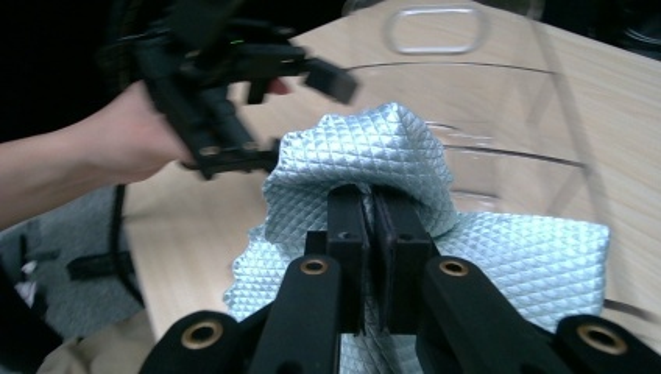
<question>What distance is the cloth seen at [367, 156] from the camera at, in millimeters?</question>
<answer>approximately 94 millimeters</answer>
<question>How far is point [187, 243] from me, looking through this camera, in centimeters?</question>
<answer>approximately 30.7 centimeters</answer>
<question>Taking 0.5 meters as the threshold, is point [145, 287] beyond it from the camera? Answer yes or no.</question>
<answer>no</answer>
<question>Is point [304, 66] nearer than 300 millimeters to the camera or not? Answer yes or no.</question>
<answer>yes</answer>
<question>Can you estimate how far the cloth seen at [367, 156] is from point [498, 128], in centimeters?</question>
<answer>approximately 31.7 centimeters</answer>
